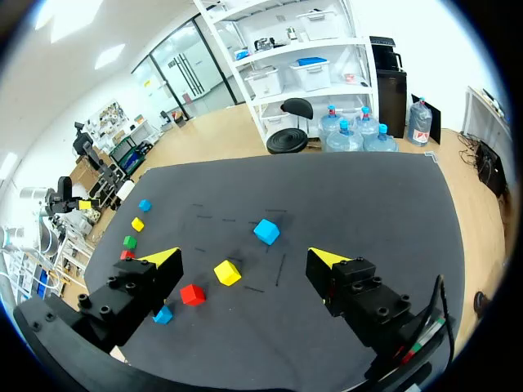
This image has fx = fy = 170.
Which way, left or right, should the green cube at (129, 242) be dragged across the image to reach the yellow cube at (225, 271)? right
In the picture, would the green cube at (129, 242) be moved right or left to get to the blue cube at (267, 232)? right
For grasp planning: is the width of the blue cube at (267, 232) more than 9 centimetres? no
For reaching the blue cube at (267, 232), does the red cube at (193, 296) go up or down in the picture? up
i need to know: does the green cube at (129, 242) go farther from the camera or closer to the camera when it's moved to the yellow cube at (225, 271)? closer
